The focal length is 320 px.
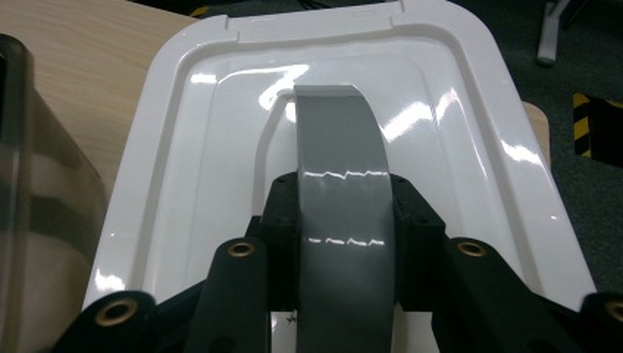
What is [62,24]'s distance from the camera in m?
0.433

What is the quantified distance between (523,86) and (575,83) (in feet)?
0.747

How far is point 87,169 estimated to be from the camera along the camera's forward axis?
0.268 m

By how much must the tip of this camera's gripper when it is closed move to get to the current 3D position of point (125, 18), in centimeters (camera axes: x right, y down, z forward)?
(-26.8, -22.8, 33.2)

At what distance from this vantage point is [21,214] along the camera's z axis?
14.5 centimetres

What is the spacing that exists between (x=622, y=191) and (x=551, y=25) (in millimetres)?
882

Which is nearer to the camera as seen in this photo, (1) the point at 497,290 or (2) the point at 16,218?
(1) the point at 497,290

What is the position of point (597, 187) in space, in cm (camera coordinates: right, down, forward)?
(95.1, 3.8, 105.3)

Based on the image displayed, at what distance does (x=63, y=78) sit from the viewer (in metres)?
0.372

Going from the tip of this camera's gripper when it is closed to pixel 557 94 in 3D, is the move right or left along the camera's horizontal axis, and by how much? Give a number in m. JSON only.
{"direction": "right", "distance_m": 0.993}

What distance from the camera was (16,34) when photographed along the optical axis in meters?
0.418

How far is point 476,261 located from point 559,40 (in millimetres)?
1937

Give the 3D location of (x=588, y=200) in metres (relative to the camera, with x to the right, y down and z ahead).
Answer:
(0.899, 0.080, 1.027)

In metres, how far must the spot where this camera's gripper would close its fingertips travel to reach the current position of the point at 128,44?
0.425

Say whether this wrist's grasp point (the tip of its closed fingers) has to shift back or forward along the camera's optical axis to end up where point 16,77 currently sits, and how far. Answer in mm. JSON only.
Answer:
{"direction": "forward", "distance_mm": 70}

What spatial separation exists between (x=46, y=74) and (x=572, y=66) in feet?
5.929

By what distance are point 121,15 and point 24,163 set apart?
386mm

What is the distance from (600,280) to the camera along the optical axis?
902mm

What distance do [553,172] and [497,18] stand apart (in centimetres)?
92.1

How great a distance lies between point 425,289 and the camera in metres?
0.075

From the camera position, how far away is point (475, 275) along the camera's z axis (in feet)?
0.199

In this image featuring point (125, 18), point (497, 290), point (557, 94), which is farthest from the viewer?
point (557, 94)

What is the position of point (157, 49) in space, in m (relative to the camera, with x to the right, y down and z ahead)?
(-0.196, -0.163, 0.408)

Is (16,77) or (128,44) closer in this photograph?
(16,77)

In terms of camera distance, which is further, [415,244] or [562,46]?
[562,46]

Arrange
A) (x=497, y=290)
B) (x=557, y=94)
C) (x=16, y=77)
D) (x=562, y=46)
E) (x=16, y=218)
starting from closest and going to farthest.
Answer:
(x=497, y=290) < (x=16, y=218) < (x=16, y=77) < (x=557, y=94) < (x=562, y=46)

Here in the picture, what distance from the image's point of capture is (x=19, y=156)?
155 millimetres
